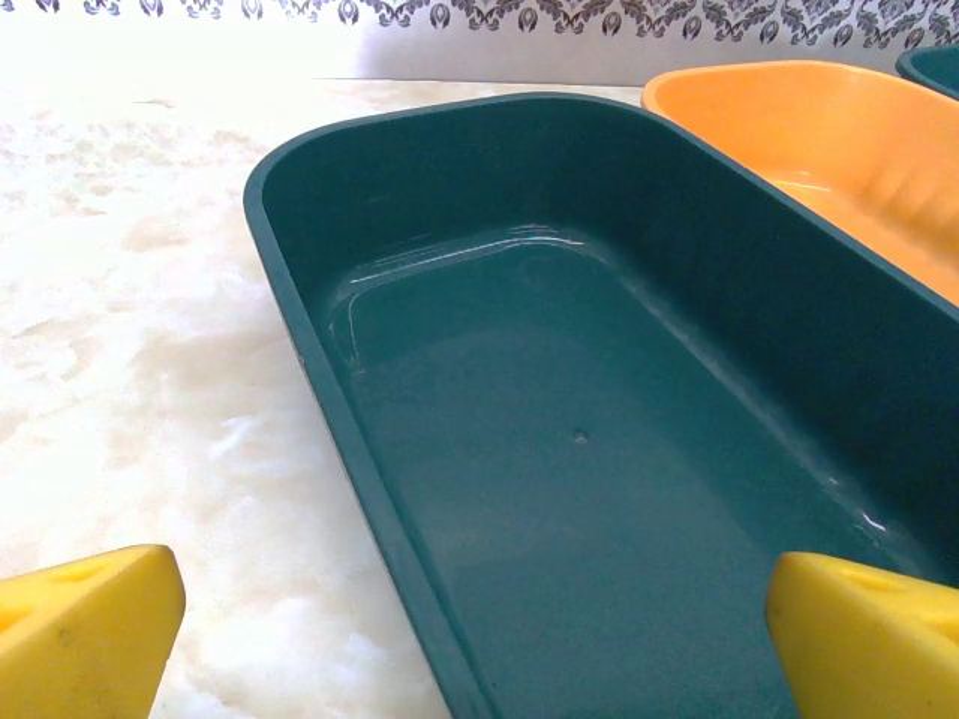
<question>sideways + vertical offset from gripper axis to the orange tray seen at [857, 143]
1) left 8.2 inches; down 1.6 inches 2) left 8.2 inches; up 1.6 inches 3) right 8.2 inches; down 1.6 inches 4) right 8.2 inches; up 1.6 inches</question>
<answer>4</answer>
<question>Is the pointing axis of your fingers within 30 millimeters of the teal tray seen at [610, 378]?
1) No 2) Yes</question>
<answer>1</answer>
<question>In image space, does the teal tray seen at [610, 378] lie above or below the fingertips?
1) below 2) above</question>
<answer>2</answer>
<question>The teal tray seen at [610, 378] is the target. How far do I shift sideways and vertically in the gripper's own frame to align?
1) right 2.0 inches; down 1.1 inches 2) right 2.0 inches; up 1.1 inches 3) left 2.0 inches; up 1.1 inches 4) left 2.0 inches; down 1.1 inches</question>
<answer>1</answer>
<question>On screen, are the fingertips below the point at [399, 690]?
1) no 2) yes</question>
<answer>1</answer>
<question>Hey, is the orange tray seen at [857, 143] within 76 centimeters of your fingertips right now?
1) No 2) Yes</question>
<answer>2</answer>
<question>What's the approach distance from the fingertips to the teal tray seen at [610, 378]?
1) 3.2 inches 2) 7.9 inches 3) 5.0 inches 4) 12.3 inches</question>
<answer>3</answer>
